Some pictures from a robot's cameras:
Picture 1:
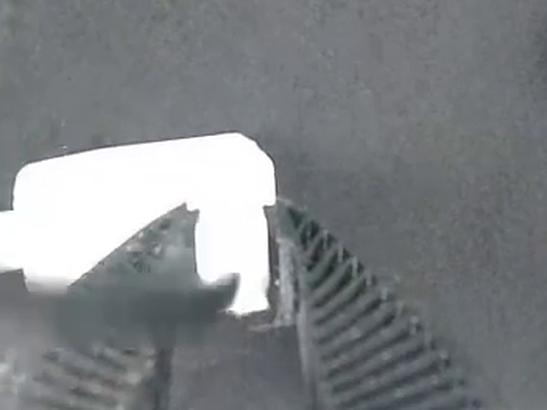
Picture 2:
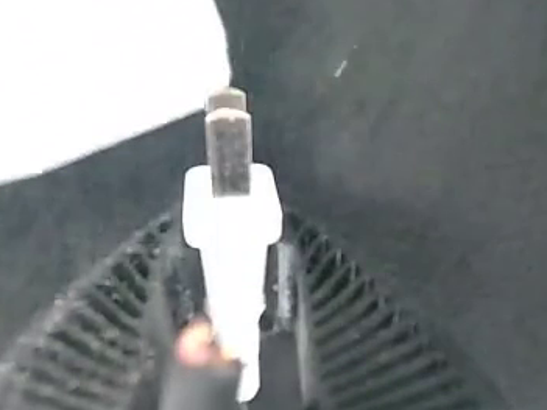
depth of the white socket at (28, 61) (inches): 4
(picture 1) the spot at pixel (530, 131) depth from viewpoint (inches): 6
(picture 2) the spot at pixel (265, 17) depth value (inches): 5
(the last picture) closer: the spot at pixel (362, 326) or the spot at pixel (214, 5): spot at pixel (362, 326)
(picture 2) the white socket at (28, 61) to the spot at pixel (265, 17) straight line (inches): 2
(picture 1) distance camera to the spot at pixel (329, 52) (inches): 6
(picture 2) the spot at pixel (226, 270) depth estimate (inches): 5
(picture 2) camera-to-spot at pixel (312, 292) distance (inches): 4
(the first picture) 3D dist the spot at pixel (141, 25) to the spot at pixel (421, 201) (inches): 3
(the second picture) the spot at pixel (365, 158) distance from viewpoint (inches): 5
